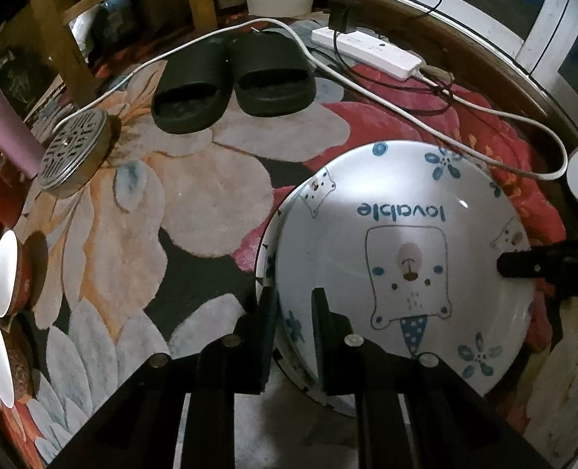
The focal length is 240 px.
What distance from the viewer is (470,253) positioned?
0.146m

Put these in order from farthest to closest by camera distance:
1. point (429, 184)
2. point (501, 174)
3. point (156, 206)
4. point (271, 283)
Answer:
point (501, 174) → point (156, 206) → point (429, 184) → point (271, 283)

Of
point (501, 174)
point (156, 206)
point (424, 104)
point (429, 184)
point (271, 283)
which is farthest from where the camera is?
point (424, 104)

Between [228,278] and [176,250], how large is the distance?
53 mm

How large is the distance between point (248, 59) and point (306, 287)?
10.16 inches

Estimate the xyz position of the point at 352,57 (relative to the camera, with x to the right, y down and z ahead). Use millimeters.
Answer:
(98, -283, 303)

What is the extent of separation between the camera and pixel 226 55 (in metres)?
0.237

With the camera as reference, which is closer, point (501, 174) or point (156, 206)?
point (156, 206)

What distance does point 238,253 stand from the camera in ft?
0.621

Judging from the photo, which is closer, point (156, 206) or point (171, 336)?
point (171, 336)

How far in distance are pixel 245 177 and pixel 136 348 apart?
180 millimetres

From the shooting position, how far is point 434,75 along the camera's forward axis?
0.312 metres

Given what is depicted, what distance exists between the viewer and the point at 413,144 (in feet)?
0.497

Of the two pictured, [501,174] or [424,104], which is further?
[424,104]

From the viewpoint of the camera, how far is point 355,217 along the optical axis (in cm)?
16.3

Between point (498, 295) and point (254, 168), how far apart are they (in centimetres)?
23.4

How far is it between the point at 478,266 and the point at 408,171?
0.091 meters

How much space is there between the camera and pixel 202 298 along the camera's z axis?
6.89 inches

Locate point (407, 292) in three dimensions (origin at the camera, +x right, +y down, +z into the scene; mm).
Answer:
(78, 39, 144)

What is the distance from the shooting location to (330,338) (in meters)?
0.081

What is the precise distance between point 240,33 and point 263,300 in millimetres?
463

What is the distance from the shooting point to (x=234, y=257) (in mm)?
188

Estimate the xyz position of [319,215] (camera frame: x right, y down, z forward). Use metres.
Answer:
(0.020, -0.012, 0.156)
